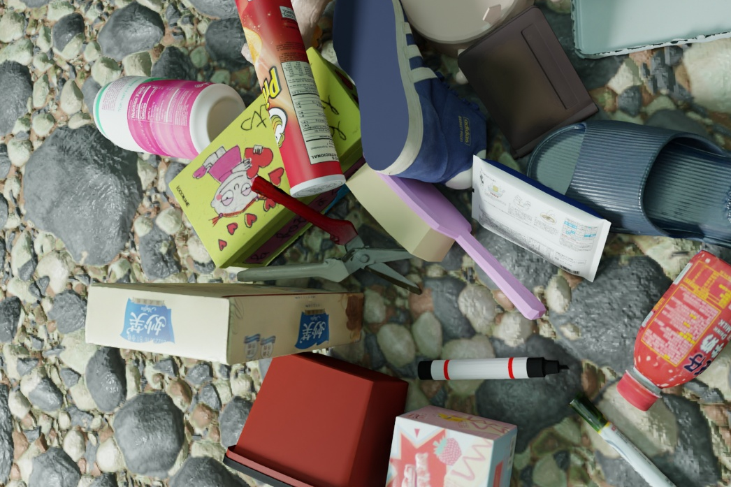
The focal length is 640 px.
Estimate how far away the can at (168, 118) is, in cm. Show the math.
Edge pixels: (95, 96), (243, 110)
Actual size ≈ 17.1 cm
Size in the image = √((243 − 95)² + (110 − 96)²) = 149 px
Distance = focal length × actual size ÷ size in the image = 640 × 17.1 ÷ 149 = 73.4 cm
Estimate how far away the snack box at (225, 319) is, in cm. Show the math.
Edge pixels: (84, 324), (362, 324)
Actual size ≈ 26.1 cm
Size in the image = 362 − 84 = 278 px
Distance = focal length × actual size ÷ size in the image = 640 × 26.1 ÷ 278 = 60.1 cm
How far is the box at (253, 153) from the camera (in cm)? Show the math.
Edge pixels: (198, 238), (354, 87)
Actual size ≈ 22.9 cm
Size in the image = √((354 − 198)² + (238 − 87)²) = 217 px
Distance = focal length × actual size ÷ size in the image = 640 × 22.9 ÷ 217 = 67.5 cm
